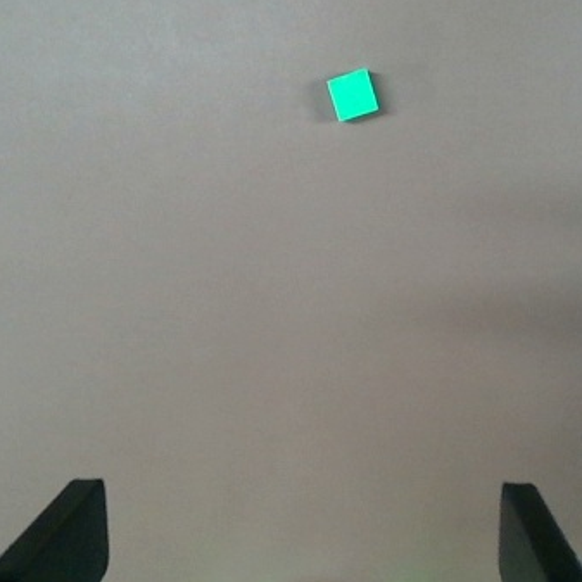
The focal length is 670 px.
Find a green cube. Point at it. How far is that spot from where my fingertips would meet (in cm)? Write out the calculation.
Where the fingertips would meet: at (305, 526), depth ≈ 16.4 cm
Green cube: at (351, 88), depth ≈ 56.5 cm
Forward = object depth - fingertip depth = 56.5 - 16.4 = 40.1 cm
Right of the fingertips ≈ 1.4 cm
Down from the fingertips ≈ -21.8 cm
Straight-line distance = sqrt(forward^2 + right^2 + down^2) = sqrt(40.1^2 + 1.4^2 + (-21.8)^2) = 45.7 cm
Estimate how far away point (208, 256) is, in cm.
63.4
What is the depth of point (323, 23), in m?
0.580
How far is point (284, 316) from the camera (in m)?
0.643
